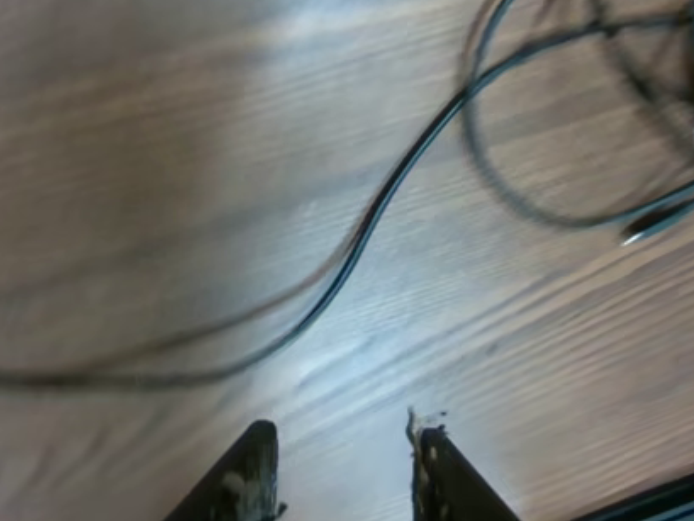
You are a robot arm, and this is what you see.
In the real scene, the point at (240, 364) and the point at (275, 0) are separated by 18 centimetres, point to point.
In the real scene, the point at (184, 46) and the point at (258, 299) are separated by 12 centimetres, point to point.
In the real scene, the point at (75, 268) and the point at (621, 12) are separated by 28 centimetres, point to point.
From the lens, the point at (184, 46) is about 23 centimetres away.
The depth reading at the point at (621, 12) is 25 centimetres.
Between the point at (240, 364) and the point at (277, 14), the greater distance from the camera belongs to the point at (240, 364).
